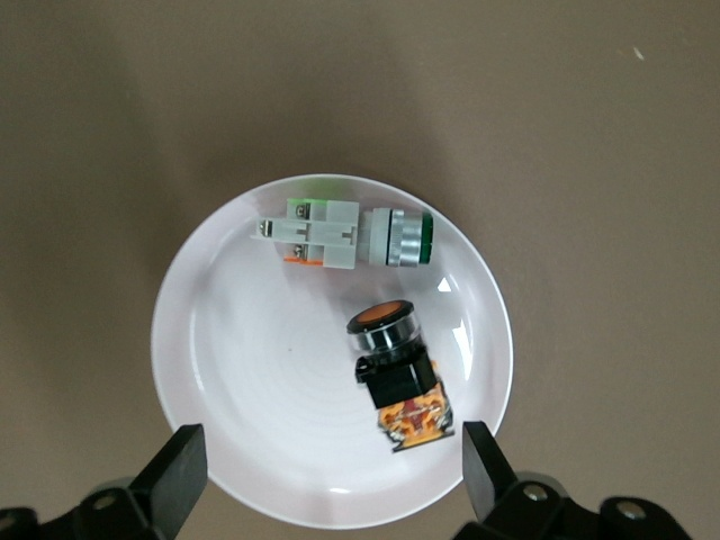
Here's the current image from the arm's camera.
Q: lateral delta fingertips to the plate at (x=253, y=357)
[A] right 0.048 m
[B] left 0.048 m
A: [B]
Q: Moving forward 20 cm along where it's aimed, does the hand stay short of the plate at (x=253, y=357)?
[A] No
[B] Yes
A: [A]
